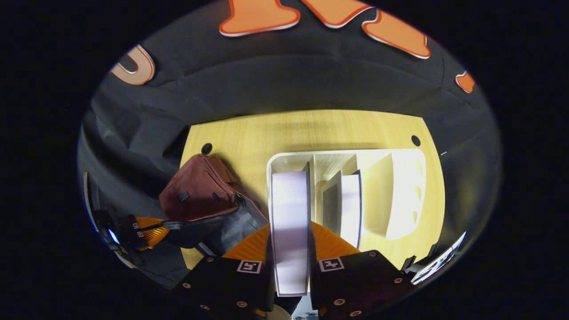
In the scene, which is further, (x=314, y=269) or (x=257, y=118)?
(x=257, y=118)

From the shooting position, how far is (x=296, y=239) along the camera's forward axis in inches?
4.08

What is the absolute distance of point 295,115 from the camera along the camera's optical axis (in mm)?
509

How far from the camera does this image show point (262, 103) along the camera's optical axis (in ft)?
1.32

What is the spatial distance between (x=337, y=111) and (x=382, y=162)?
1.033 ft

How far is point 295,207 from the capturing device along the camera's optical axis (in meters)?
0.11

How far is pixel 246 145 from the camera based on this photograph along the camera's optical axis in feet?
1.62

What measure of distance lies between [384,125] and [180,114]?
76.9 centimetres

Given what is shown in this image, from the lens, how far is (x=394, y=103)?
0.33 metres

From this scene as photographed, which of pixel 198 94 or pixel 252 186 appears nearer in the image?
pixel 198 94

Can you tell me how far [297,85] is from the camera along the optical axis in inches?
11.91

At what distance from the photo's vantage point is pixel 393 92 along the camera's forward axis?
260 millimetres

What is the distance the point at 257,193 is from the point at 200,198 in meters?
0.18

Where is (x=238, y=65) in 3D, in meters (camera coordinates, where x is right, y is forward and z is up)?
(-0.094, 0.214, 0.228)

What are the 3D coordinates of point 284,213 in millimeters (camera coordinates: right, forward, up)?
(-1, 107, -43)

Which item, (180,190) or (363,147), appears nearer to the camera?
(180,190)

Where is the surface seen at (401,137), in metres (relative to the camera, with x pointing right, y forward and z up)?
(0.463, 0.420, 0.121)

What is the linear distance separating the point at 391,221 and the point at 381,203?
6.0 centimetres

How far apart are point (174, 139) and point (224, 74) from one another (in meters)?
0.42

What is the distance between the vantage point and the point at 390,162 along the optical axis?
0.24m

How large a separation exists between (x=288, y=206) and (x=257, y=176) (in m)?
0.36

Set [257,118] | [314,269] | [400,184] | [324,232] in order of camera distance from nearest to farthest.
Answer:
1. [314,269]
2. [324,232]
3. [400,184]
4. [257,118]

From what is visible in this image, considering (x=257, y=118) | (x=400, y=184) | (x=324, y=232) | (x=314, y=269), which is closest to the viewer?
(x=314, y=269)
